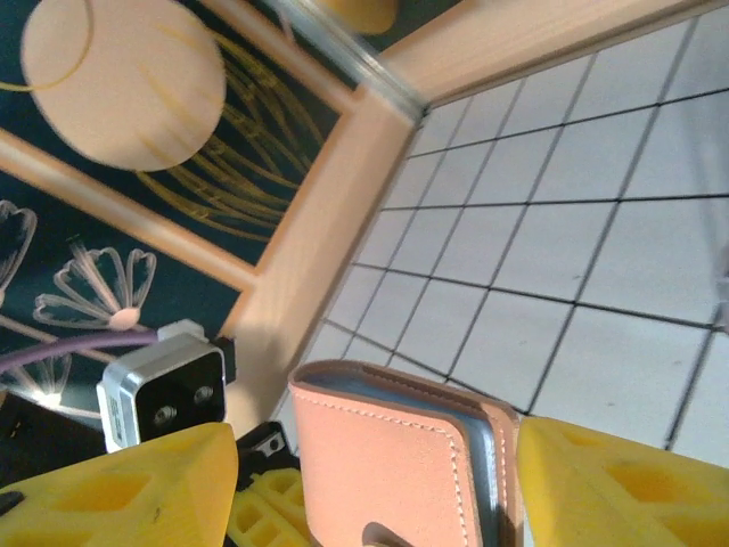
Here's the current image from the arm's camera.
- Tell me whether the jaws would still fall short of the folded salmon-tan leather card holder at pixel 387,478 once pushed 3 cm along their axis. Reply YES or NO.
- NO
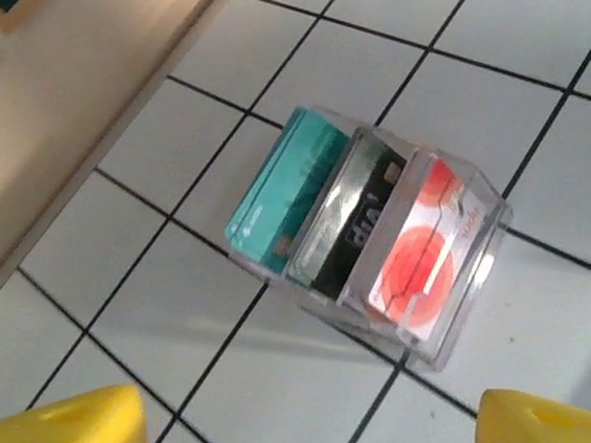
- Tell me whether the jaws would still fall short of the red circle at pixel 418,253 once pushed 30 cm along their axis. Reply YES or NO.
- NO
